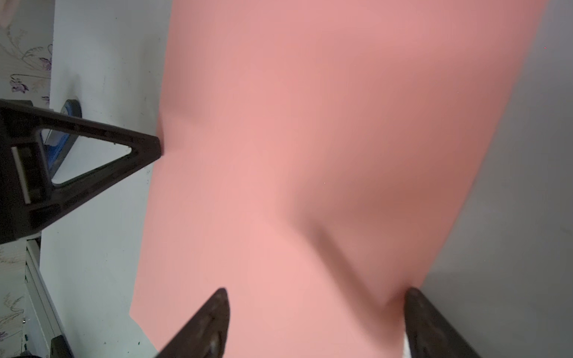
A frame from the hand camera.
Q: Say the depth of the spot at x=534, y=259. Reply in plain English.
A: In this image, the depth of the spot at x=534, y=259 is roughly 69 mm.
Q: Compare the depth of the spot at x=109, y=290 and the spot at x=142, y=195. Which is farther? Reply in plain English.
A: Between the spot at x=109, y=290 and the spot at x=142, y=195, the greater distance from the camera belongs to the spot at x=109, y=290.
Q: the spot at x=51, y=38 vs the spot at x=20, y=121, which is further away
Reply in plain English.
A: Of the spot at x=51, y=38 and the spot at x=20, y=121, the more remote from the camera is the spot at x=51, y=38.
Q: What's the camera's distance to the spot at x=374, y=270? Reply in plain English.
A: The range from the camera to the spot at x=374, y=270 is 102 mm.
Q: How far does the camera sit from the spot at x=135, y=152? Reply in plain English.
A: The z-distance from the camera to the spot at x=135, y=152 is 178 mm.
